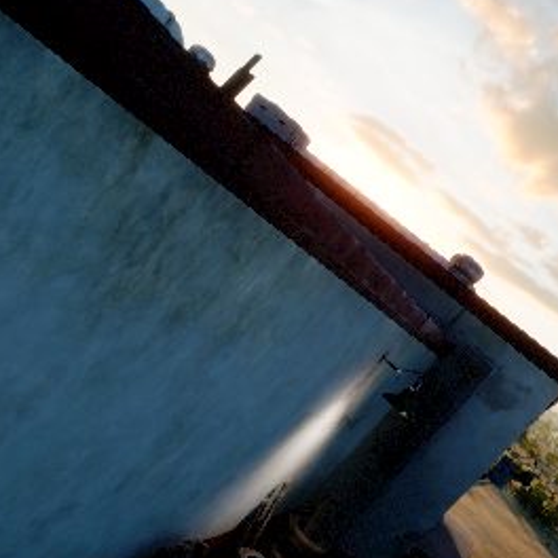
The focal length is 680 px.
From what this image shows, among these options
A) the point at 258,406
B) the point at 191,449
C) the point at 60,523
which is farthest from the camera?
the point at 258,406

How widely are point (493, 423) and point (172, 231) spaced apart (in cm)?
810

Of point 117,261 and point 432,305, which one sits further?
point 432,305

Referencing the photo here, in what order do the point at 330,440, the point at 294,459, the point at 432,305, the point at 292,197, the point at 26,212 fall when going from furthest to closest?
the point at 432,305, the point at 330,440, the point at 294,459, the point at 292,197, the point at 26,212

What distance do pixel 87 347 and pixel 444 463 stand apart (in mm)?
8029

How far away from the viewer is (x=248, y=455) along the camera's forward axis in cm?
622

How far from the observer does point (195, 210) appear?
2985 millimetres

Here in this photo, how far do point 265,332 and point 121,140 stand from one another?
2.34 meters

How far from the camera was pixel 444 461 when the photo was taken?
9939mm

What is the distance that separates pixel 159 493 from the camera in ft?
16.8

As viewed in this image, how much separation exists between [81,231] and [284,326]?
7.75 feet

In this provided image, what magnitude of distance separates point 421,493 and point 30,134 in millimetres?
9152

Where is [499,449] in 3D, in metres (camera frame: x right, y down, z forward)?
(3.19, 2.49, 9.73)

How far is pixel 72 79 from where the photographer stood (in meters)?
2.07

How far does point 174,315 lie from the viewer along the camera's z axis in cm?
345

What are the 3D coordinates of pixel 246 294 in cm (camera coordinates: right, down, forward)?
(-19, 10, 391)

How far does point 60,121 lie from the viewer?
2130 mm

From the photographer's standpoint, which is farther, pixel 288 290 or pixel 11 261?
pixel 288 290

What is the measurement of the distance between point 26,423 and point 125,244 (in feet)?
3.40

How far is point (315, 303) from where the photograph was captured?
4847 mm

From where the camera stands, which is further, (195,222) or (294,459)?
(294,459)

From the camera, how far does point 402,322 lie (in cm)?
686

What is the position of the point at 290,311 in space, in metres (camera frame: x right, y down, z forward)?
(0.07, 0.24, 4.60)
